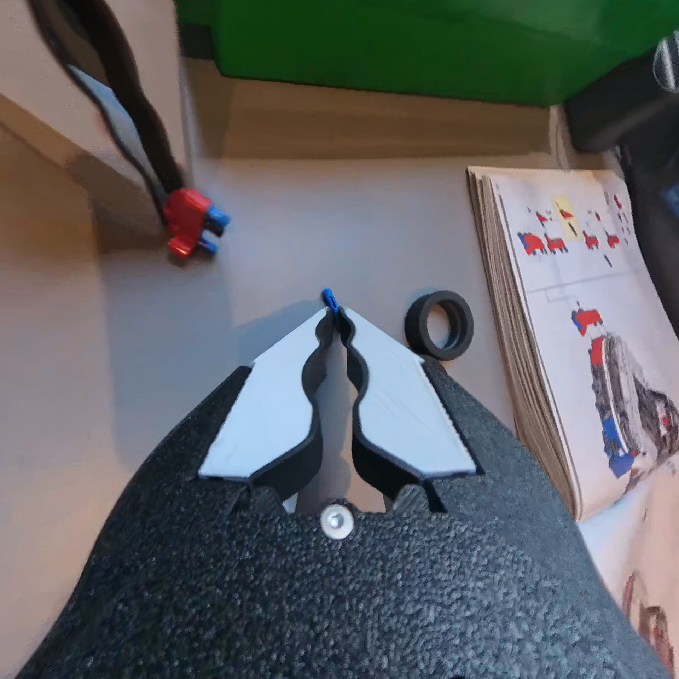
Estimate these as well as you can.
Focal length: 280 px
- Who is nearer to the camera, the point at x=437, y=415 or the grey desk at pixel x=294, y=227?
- The point at x=437, y=415 is closest.
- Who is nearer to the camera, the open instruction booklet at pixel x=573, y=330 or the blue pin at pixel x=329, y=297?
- The blue pin is closest.
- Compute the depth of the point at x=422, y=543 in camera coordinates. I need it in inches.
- About 1.9in from the camera.
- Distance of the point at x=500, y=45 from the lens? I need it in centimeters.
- It's 15.7cm away.
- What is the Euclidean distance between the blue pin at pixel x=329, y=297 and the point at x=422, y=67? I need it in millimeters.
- That's roughly 142mm.
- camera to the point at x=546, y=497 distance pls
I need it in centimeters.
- Close to 6.0cm.
